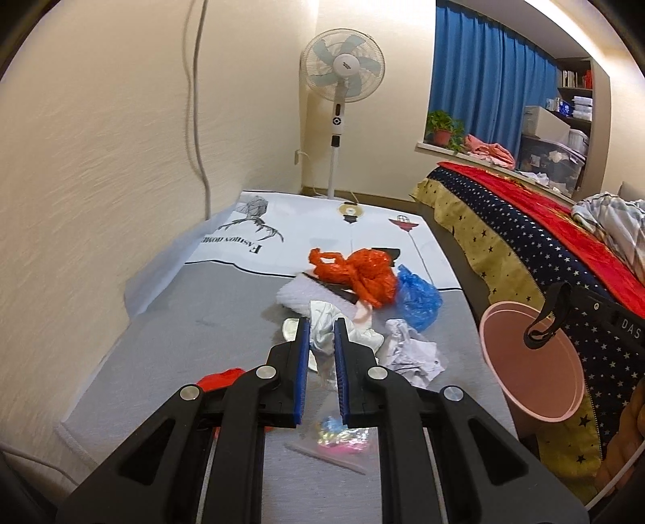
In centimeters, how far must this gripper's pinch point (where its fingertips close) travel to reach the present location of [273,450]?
13.4

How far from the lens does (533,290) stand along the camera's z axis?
394 millimetres

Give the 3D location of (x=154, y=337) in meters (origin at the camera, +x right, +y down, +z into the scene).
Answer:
(-0.203, 0.090, 0.241)

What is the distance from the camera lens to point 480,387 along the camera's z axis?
0.215m

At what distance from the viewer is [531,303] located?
394 millimetres

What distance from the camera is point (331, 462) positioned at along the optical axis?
157 millimetres

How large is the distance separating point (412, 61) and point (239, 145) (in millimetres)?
1391

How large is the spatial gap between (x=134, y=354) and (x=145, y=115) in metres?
0.298

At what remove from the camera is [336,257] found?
37.5 cm

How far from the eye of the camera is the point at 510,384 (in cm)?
37.7

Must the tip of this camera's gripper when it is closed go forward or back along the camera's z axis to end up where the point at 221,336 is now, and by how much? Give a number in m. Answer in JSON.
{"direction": "forward", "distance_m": 0.133}

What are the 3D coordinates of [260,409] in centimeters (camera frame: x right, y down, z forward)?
(-1.8, 4.3, 6.3)

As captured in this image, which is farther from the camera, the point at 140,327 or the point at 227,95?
the point at 227,95

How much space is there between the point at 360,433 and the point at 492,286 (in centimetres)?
55.9

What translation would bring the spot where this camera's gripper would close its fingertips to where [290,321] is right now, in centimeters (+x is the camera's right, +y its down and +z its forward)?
(-3.5, 3.0, 13.7)

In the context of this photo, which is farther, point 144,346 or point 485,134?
point 485,134

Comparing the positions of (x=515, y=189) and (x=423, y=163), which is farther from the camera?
(x=423, y=163)

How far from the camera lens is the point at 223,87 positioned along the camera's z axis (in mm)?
385

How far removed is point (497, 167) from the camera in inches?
54.58

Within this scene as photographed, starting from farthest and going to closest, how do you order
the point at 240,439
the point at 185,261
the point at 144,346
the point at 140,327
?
the point at 185,261 > the point at 140,327 > the point at 144,346 > the point at 240,439

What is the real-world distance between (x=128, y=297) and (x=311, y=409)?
264 millimetres

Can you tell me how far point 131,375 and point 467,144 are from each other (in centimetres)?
228.7

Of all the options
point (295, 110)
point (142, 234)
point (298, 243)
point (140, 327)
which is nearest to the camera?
point (140, 327)

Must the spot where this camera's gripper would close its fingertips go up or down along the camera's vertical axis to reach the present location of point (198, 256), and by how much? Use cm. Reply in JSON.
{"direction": "up", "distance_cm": 4.6}

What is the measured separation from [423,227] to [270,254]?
376 mm

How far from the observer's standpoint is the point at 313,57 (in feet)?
3.041

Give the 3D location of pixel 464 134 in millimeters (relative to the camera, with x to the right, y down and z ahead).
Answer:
(1288, -1170, 1767)
